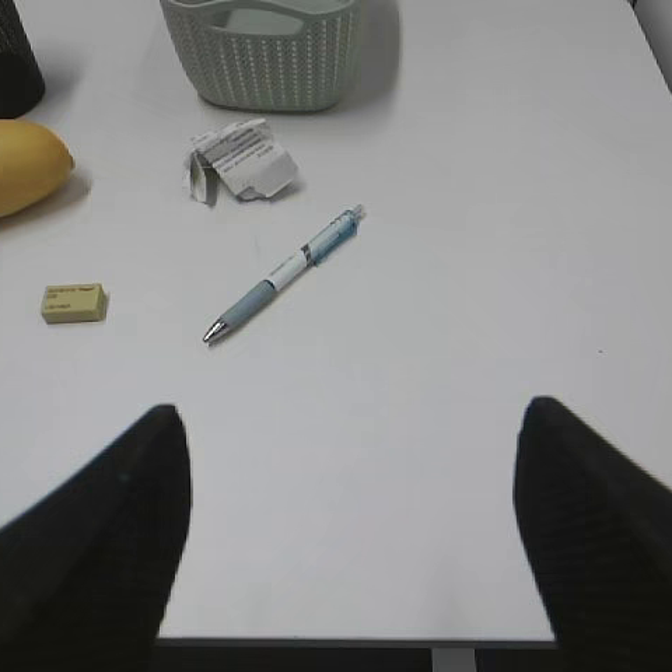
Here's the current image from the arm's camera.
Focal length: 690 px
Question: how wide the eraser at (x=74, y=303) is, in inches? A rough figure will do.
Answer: I'd put it at 1 inch.

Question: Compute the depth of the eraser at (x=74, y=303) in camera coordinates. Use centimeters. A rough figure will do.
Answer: It's roughly 40 centimeters from the lens.

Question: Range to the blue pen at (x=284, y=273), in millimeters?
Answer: It's roughly 424 millimeters from the lens.

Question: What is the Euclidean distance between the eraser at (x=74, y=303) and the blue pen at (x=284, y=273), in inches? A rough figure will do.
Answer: I'd say 5 inches.

